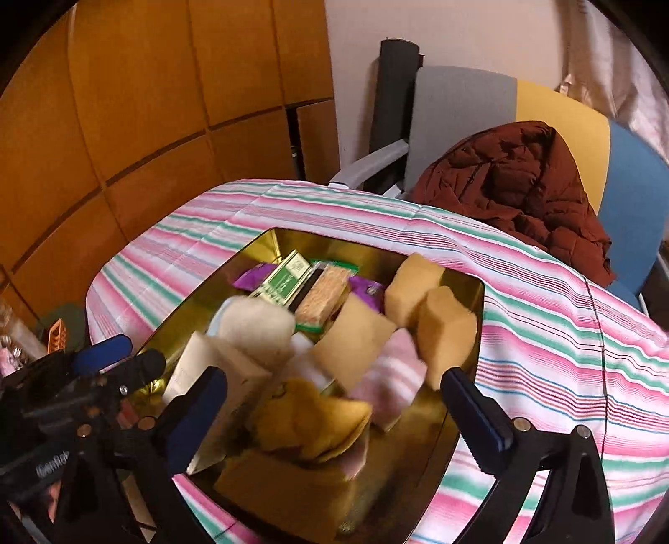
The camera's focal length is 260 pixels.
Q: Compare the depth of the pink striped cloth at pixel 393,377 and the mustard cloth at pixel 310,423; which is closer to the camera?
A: mustard cloth
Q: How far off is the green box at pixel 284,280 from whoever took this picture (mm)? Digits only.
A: 265
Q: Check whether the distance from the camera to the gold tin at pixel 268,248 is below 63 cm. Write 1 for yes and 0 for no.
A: 1
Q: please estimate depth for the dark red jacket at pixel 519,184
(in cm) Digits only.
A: 57.4
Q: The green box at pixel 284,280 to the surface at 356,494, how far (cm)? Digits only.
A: 21.3
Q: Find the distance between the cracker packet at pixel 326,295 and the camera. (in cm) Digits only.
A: 27.4
